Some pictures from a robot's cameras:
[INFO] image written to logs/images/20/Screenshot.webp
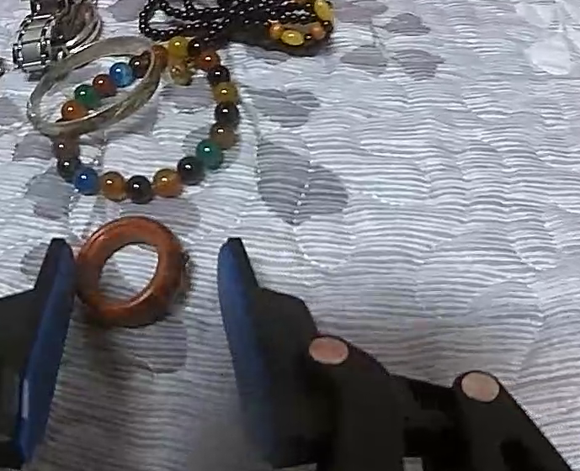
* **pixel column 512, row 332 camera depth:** 5.1 in
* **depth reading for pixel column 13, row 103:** 6.2 in
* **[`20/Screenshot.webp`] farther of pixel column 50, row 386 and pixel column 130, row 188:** Pixel column 130, row 188
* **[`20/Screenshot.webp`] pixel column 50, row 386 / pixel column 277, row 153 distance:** 3.9 in
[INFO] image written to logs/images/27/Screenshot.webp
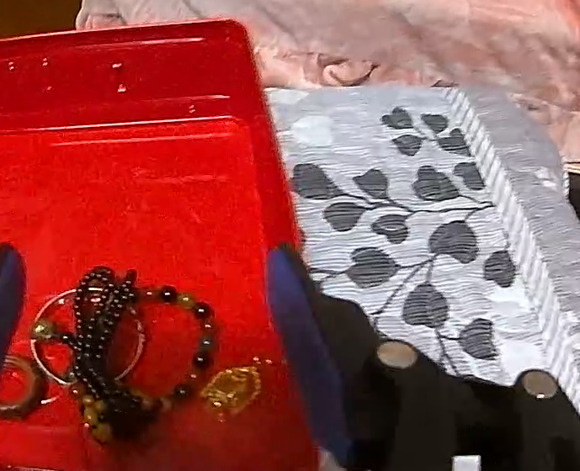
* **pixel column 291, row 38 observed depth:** 24.3 in
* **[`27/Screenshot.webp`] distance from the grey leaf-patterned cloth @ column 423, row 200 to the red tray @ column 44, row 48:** 8.7 in
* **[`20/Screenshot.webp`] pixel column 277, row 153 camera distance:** 6.1 in
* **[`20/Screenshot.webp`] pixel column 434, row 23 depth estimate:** 7.7 in
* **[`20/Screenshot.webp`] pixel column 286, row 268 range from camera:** 5.3 in
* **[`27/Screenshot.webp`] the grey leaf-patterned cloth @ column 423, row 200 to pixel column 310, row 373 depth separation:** 7.0 in
